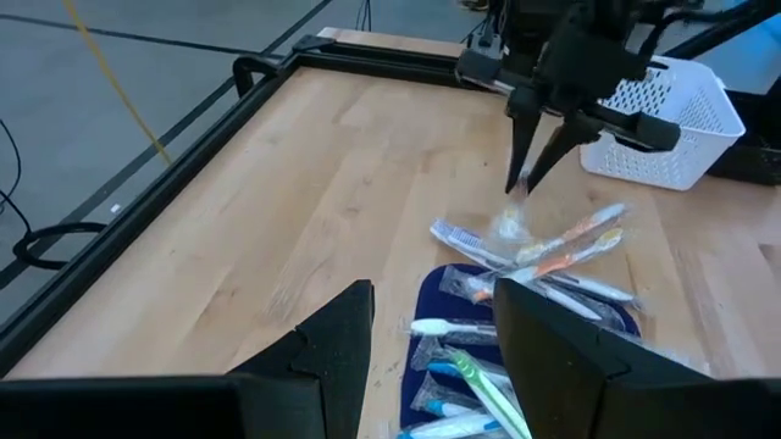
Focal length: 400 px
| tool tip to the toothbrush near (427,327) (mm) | 222 |
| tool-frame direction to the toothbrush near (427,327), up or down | down |
